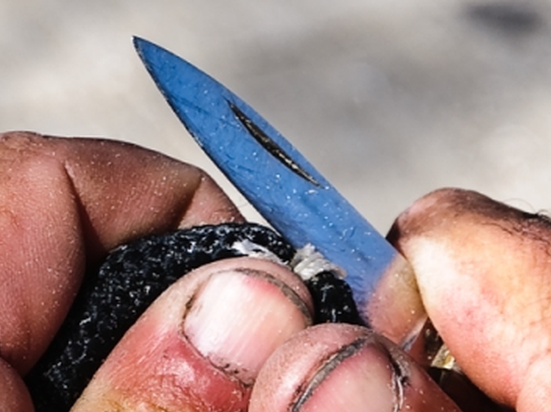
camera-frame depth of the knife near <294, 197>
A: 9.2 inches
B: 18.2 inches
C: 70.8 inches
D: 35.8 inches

A

